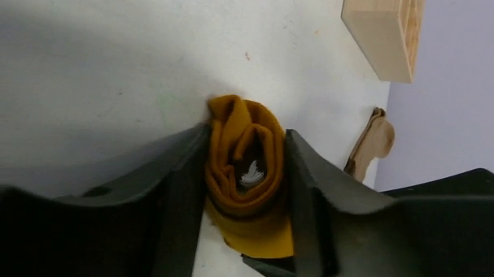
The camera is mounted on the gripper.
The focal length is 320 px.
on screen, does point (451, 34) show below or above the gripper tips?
Point (451, 34) appears above the gripper tips in the picture.
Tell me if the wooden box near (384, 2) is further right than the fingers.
yep
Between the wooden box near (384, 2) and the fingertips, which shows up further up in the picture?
In the picture, the wooden box near (384, 2) appears further up.
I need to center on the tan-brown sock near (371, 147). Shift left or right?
The tan-brown sock near (371, 147)? right.
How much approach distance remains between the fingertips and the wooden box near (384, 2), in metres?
Close to 0.179 m.
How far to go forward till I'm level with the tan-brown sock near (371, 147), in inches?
7.7 in in the pointing direction.
